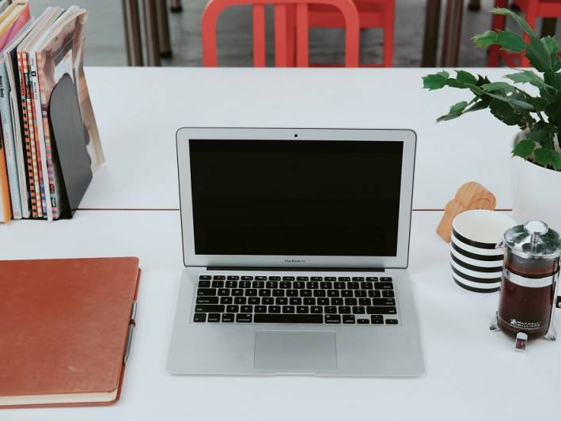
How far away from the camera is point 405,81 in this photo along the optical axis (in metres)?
1.76

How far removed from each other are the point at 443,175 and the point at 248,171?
18.9 inches

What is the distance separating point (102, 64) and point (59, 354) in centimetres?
334

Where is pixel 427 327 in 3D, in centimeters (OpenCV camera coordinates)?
(21, 16, 99)

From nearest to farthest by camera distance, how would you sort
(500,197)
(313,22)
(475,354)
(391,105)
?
(475,354) < (500,197) < (391,105) < (313,22)

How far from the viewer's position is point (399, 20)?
15.4 ft

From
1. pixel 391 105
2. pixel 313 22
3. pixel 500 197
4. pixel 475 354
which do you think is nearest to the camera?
pixel 475 354

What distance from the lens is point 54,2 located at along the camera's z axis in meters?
3.82

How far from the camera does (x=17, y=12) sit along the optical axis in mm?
1235

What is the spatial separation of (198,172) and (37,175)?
1.07 feet

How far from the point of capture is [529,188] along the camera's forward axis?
44.0 inches

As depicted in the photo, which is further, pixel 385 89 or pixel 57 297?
pixel 385 89

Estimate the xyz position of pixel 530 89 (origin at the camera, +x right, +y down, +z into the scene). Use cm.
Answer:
(61, -29, 174)

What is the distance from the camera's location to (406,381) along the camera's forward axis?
898mm

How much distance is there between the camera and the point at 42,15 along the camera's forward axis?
1.29 metres

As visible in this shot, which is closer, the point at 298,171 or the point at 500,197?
the point at 298,171

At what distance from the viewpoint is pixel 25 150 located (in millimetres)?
1194

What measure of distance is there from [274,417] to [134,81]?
3.77 feet

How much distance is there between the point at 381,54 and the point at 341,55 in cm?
24

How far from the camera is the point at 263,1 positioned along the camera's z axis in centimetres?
181

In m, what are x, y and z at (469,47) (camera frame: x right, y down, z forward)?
(1.12, -0.97, 4.23)

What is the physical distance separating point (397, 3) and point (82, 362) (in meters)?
4.52

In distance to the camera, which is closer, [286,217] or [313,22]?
[286,217]
